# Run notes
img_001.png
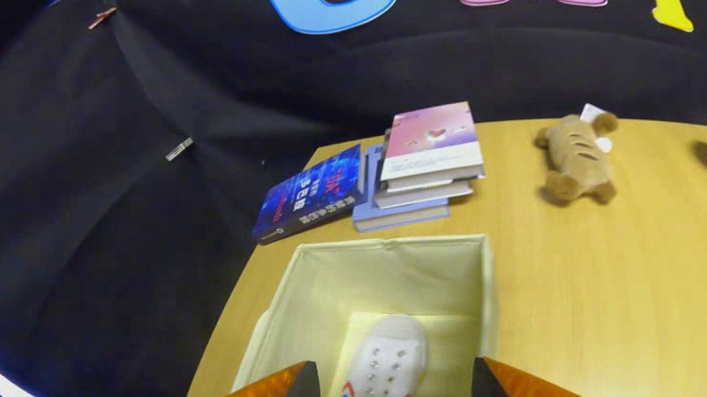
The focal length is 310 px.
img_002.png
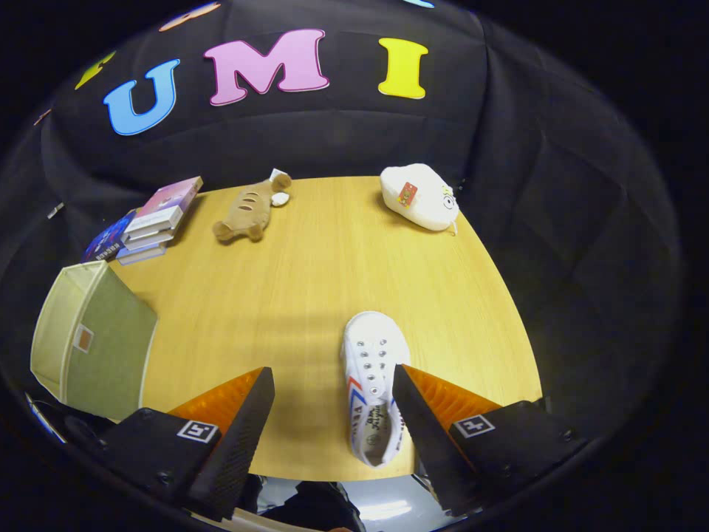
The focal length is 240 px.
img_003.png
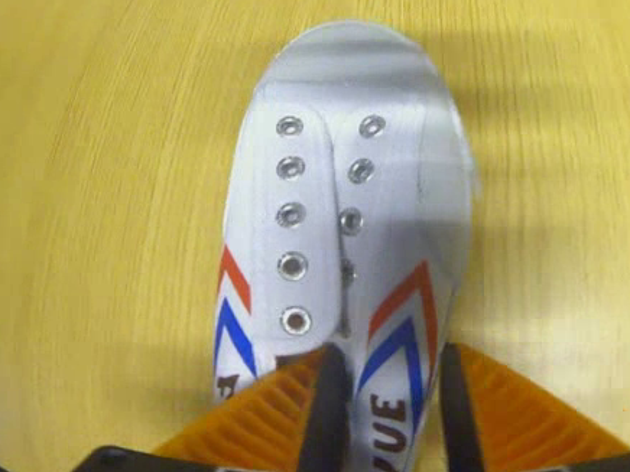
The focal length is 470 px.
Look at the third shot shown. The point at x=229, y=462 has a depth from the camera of 94 mm.
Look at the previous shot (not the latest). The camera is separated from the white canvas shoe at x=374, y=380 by 245 mm.
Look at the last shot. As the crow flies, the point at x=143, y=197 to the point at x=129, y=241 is 26 mm.
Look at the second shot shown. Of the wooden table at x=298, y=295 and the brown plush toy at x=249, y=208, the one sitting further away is the brown plush toy.
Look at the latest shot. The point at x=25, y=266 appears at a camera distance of 232 mm.
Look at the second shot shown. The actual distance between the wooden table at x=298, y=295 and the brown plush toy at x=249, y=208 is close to 264 mm.
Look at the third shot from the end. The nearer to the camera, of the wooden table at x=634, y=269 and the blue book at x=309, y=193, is the wooden table.
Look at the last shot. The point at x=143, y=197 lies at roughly 224 mm from the camera.
